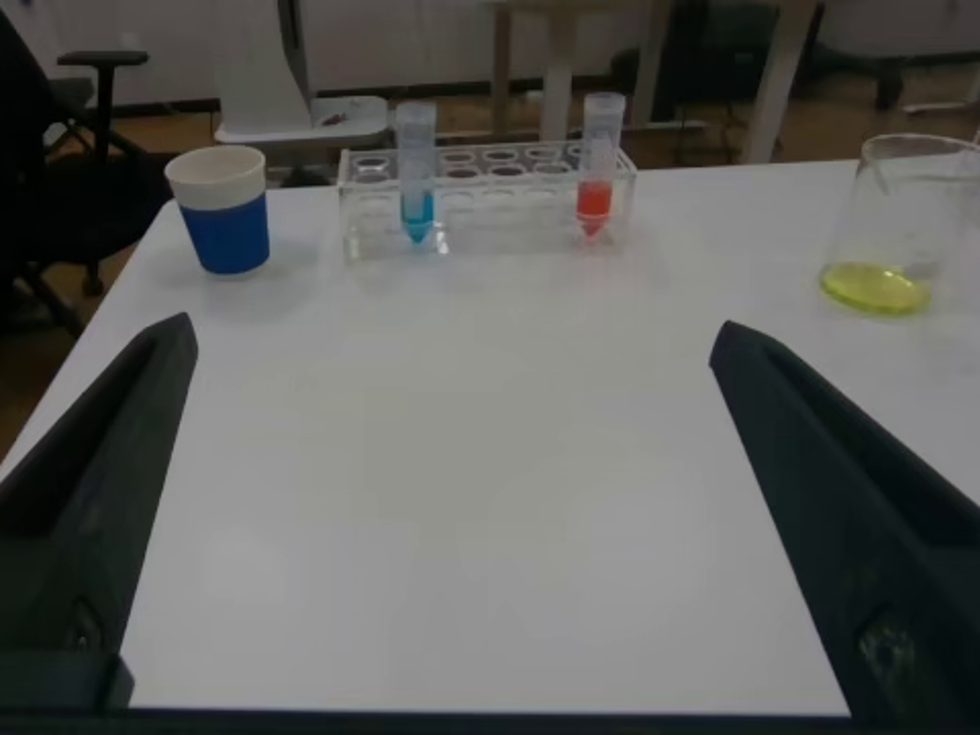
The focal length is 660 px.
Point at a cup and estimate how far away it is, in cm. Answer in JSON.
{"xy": [219, 233], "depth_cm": 52.2}
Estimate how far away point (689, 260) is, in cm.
54.4
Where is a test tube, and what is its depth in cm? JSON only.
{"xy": [415, 113], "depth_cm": 50.8}
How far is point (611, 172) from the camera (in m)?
0.526
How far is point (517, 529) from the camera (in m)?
0.341
